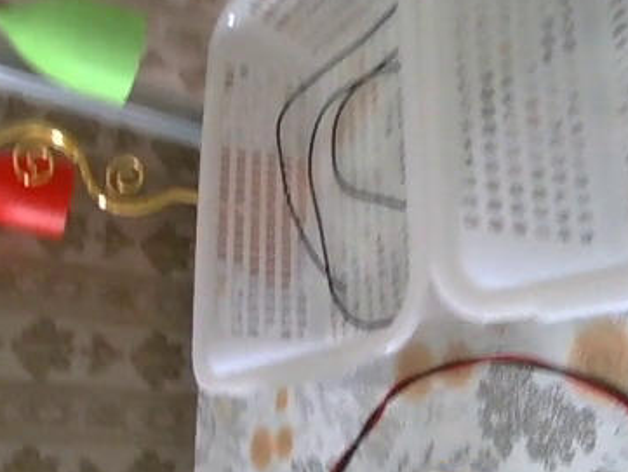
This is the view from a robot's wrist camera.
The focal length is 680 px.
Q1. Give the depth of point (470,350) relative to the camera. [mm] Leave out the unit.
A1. 436

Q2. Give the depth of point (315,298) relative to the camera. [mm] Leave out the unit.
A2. 577

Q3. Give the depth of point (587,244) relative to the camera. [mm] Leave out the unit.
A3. 353

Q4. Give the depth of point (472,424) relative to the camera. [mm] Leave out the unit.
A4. 423

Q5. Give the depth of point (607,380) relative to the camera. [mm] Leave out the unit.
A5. 354

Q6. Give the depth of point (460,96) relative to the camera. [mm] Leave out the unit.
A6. 354

